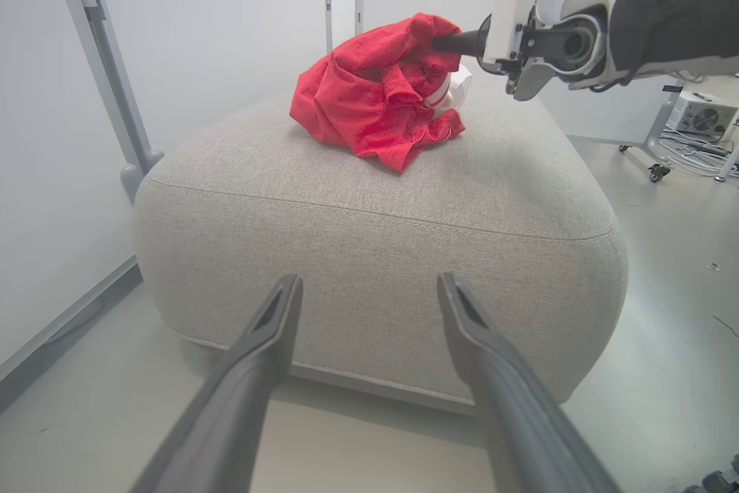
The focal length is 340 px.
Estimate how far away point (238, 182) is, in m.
0.35
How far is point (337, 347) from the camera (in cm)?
39.5
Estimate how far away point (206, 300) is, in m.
0.40
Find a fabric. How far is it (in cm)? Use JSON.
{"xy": [493, 214], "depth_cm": 31.1}
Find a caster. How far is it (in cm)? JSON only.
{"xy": [659, 170], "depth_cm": 120.6}
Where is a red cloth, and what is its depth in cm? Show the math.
Position in the image: (358, 108)
Opposite edges: (321, 141), (453, 54)
Apparent size = √((453 − 321)² + (141 − 54)²) = 158 px
True size ≈ 16.0 cm
Distance from the camera = focal length × true size ÷ apparent size = 340 × 16.0 ÷ 158 = 34.4 cm
